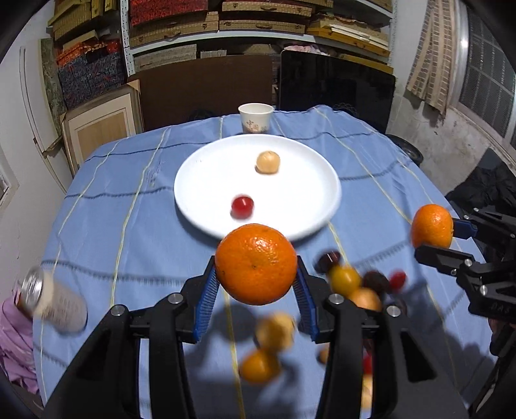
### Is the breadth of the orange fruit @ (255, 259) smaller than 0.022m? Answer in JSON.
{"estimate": false}

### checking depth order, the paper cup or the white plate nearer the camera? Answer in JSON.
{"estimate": "white plate"}

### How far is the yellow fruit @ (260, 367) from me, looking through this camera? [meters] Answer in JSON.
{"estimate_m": 0.133}

